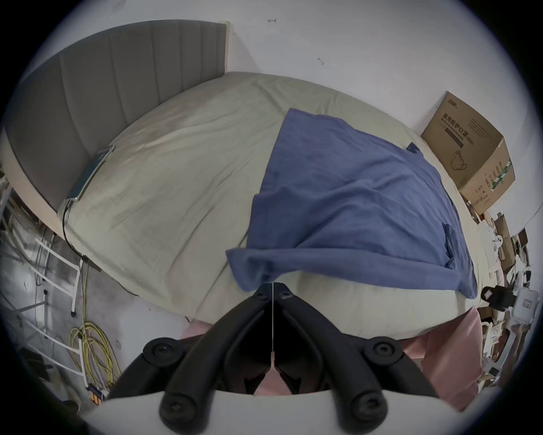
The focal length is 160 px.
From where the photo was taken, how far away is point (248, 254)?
0.496ft

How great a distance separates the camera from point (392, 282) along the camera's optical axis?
16.4 centimetres

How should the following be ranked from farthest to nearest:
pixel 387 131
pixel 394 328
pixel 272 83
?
pixel 272 83 > pixel 387 131 > pixel 394 328

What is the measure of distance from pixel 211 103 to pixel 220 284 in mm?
479

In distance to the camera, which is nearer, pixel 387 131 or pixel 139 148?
pixel 139 148

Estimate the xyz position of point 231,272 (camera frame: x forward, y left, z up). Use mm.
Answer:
(154, 41, -55)

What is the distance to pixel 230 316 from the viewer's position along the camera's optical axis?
6.9 cm

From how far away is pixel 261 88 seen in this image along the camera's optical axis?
503 millimetres

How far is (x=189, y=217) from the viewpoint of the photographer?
18.1 centimetres

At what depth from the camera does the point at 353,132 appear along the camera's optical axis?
369 mm

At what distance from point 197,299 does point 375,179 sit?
13.75 inches

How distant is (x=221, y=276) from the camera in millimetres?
152

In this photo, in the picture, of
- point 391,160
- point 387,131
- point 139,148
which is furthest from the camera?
point 387,131

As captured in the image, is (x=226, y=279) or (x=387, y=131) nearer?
(x=226, y=279)

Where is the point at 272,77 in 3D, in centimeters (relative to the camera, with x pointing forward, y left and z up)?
(68.1, -0.2, 79.6)

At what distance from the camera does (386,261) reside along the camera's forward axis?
6.75 inches

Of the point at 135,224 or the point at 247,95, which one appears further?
the point at 247,95

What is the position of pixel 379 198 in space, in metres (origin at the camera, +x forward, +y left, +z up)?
(0.234, -0.184, 0.033)

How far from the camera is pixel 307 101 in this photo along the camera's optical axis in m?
0.471

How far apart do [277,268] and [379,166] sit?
1.093ft

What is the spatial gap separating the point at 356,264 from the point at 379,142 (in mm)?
422

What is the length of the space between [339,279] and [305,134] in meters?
0.298

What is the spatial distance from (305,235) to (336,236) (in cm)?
3.8
